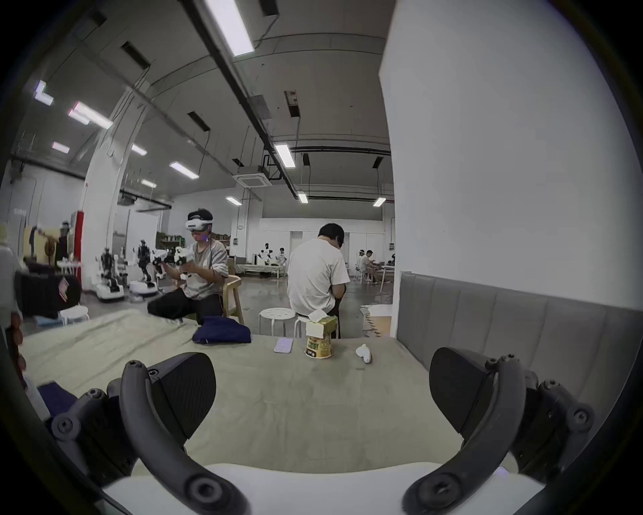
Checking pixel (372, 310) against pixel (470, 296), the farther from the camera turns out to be pixel (372, 310).
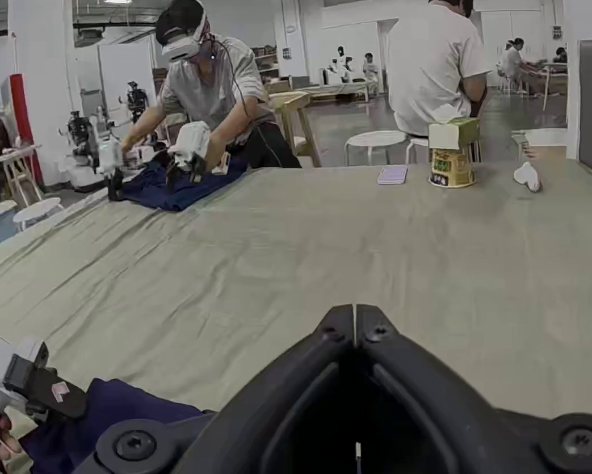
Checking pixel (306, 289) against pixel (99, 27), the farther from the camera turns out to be pixel (99, 27).
